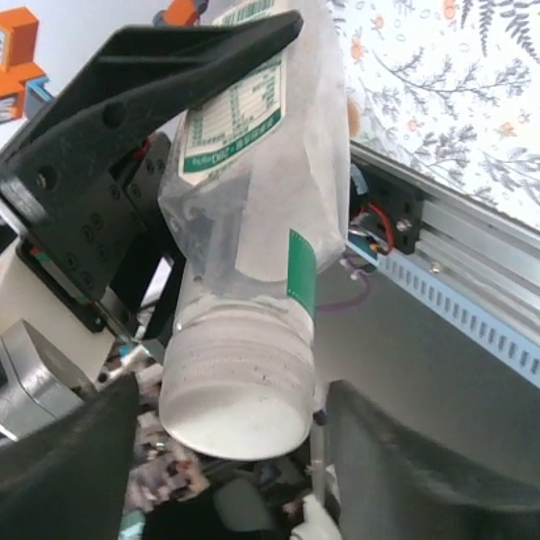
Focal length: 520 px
What is the current distance between the fingertips and the white bottle cap? Measure in millimetres. 27
